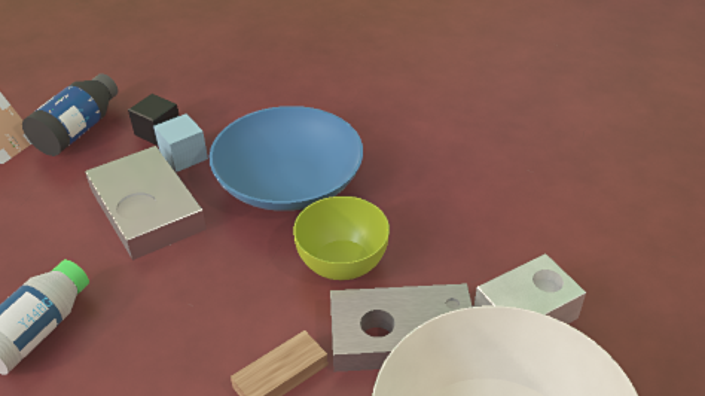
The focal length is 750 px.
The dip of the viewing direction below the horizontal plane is 43°.
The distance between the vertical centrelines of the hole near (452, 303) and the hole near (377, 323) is 69 mm.
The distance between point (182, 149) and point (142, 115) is 67 mm.
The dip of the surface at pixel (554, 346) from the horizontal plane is 78°.
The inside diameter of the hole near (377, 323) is 29 mm.
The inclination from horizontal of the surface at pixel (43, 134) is 89°.
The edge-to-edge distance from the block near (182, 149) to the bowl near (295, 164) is 20 mm.
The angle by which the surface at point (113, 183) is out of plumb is 90°.
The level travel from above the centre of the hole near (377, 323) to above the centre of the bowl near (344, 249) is 100 mm.
